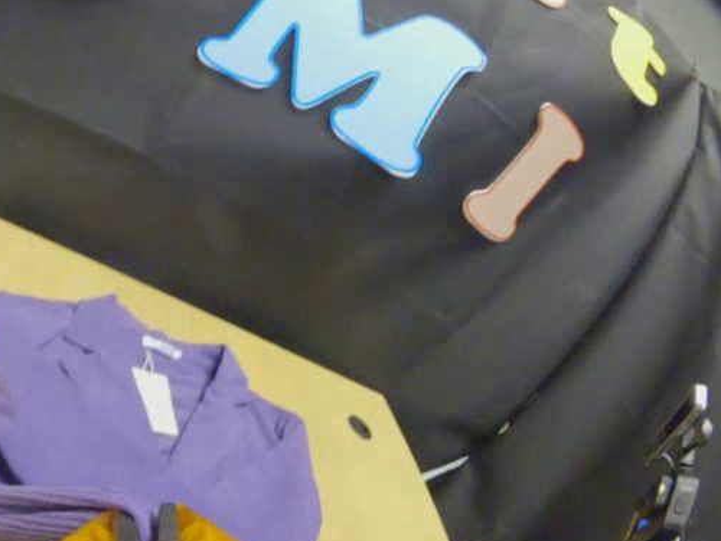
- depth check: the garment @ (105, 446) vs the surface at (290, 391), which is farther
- the surface at (290, 391)
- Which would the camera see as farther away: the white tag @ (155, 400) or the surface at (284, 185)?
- the surface at (284, 185)
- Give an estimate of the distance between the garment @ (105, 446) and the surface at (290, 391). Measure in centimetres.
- 39.5 cm
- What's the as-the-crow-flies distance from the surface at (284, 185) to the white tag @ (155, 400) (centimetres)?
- 42.5 cm
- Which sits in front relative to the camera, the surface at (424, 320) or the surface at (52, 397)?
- the surface at (52, 397)
